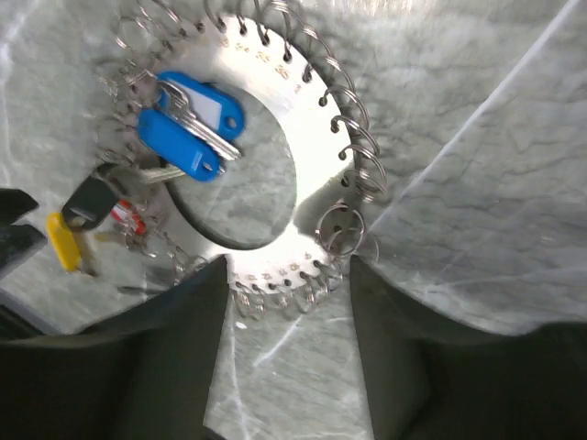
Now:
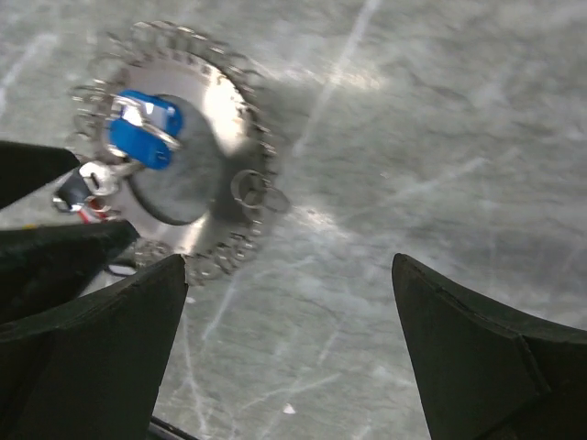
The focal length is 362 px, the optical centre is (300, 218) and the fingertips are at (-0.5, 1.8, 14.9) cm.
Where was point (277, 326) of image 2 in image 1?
[347, 375]
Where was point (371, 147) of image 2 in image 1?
[535, 201]
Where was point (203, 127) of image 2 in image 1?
[273, 132]
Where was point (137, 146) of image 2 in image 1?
[177, 149]
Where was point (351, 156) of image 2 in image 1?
[495, 207]
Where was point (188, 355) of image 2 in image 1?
[234, 375]
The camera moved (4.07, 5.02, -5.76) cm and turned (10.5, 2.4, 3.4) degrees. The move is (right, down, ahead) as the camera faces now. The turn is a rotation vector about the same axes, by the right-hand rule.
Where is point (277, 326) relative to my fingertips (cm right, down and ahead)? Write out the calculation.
Match in image 1: (347, 375)
Lens distortion: small
Without the rotation = (347, 375) rotated by (-10.5, -2.4, -3.4) degrees = (348, 457)
Disparity in y = 457 - 326 = 131 px
Pixels from centre = 457 - 218 = 239 px
Depth = (focal length · move down - pixels from centre · move ahead) / disparity = (362 · 5.02 - 239 · (-5.76)) / 131 = (1817.24 - (-1376.64)) / 131 = 3193.88 / 131 = 24.4 cm
Right of the camera = (x - centre x) · depth / focal length = (277 - 300) · 24.4 / 362 = -1.6 cm
Down from the camera = (y - centre y) · depth / focal length = (326 - 218) · 24.4 / 362 = 7.3 cm
Offset = (right, down, depth) - fingertips = (-1.6, 7.3, 24.4) - (-0.5, 1.8, 14.9) = (-1.1, 5.5, 9.5) cm
Would the fingertips close on that exact spot? no
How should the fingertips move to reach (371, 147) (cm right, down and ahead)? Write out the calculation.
Match in image 1: (535, 201)
Lens distortion: small
Without the rotation = (535, 201) rotated by (-10.5, -2.4, -3.4) degrees = (516, 254)
Disparity in x = 516 - 371 = 145 px
Pixels from centre = 516 - 300 = 216 px
Depth = (focal length · move right - pixels from centre · move ahead) / disparity = (362 · 4.07 - 216 · (-5.76)) / 145 = (1473.34 - (-1244.16)) / 145 = 2717.5 / 145 = 18.7 cm
Right of the camera = (x - centre x) · depth / focal length = (371 - 300) · 18.7 / 362 = 3.7 cm
Down from the camera = (y - centre y) · depth / focal length = (147 - 218) · 18.7 / 362 = -3.7 cm
Offset = (right, down, depth) - fingertips = (3.7, -3.7, 18.7) - (-0.5, 1.8, 14.9) = (4.2, -5.5, 3.8) cm
Would the fingertips close on that exact spot? no
